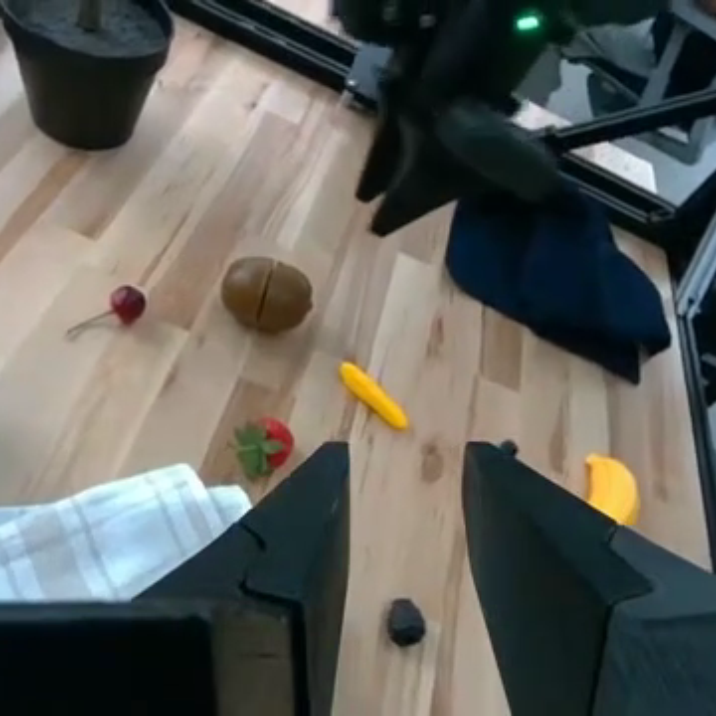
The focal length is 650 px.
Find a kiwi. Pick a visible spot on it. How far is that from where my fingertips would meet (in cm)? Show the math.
Where the fingertips would meet: pixel (417, 476), depth ≈ 11.0 cm
Kiwi: pixel (267, 293), depth ≈ 45.6 cm
Forward = object depth − fingertip depth = 45.6 − 11.0 = 34.6 cm
Right of the fingertips ≈ -7.4 cm
Down from the fingertips ≈ -6.9 cm
Distance = √(forward² + right² + down²) = √(34.6² + (-7.4)² + (-6.9)²) = 36.0 cm
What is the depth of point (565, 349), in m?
0.60
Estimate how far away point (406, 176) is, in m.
0.35
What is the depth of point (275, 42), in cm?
68.5
